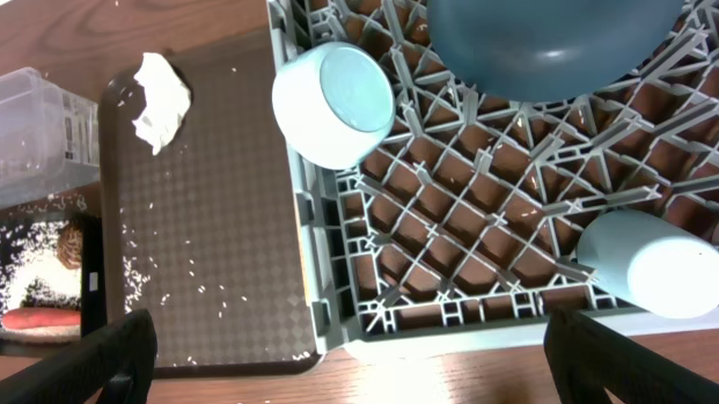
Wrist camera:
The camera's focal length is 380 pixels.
what's the real distance point (72, 336) to point (152, 151)
(in cm) Round it. Answer: 28 centimeters
Point (255, 17) to point (659, 338), how far? (in cm) Round it. Answer: 56 centimeters
Range to point (67, 387)? (in cm) Round it. Answer: 6 centimeters
